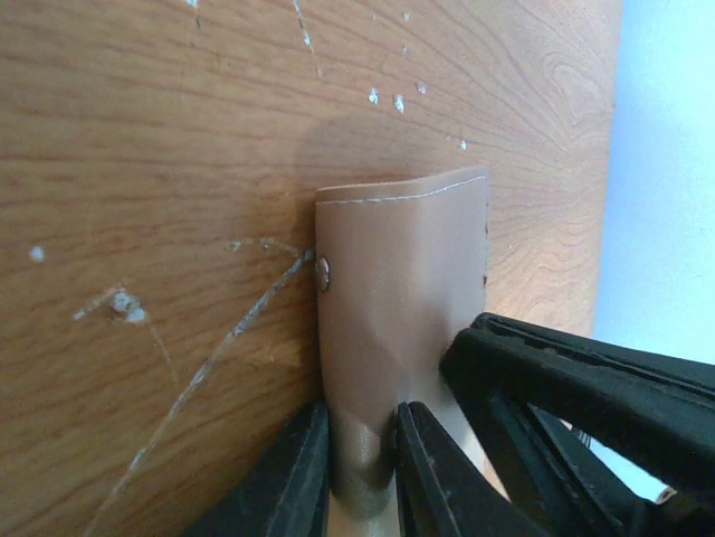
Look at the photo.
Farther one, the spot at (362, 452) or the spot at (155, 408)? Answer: Between the spot at (155, 408) and the spot at (362, 452), the one that lies farther from the camera is the spot at (362, 452).
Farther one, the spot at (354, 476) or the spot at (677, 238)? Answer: Between the spot at (677, 238) and the spot at (354, 476), the one that lies farther from the camera is the spot at (677, 238).
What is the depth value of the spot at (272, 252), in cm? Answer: Looking through the camera, the spot at (272, 252) is about 8.3 centimetres away.
